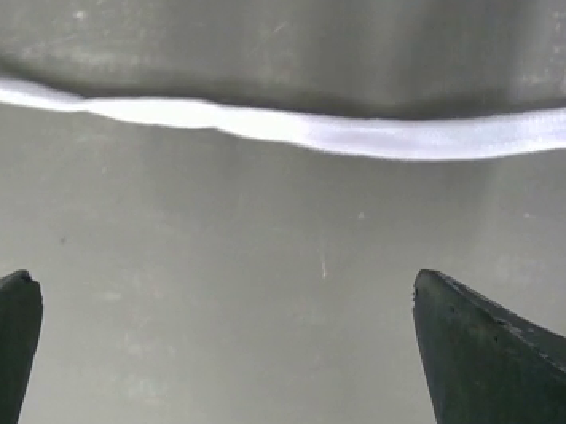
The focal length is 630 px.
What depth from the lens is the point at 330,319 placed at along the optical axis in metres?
0.209

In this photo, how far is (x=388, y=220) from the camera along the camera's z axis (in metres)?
0.184

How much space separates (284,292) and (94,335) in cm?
8.2

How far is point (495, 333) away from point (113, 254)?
142 millimetres

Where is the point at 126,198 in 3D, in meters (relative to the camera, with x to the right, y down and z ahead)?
(-0.051, -0.004, 0.199)

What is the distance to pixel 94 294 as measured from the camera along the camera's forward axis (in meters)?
0.226

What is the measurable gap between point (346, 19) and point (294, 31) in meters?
0.014

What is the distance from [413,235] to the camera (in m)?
0.185

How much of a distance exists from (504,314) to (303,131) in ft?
0.252

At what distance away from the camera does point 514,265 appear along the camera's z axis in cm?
18.4

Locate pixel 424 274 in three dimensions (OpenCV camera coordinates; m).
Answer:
(0.033, 0.015, 0.148)

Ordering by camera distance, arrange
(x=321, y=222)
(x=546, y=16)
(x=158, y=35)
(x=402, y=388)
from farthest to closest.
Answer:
(x=402, y=388), (x=321, y=222), (x=158, y=35), (x=546, y=16)

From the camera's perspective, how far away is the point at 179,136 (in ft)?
0.599

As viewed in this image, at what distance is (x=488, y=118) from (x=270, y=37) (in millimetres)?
59

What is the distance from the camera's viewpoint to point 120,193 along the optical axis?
19.8cm

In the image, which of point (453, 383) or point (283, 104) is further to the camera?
point (283, 104)

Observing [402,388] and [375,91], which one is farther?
[402,388]

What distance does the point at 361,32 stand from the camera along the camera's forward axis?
0.156m

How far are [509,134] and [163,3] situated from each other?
0.095m

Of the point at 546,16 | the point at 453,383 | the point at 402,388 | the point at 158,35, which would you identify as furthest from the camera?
the point at 402,388

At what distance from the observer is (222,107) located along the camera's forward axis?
0.567 ft

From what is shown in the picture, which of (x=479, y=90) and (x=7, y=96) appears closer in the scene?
(x=479, y=90)

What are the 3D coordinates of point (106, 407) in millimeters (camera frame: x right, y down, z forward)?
(-75, 83, 262)
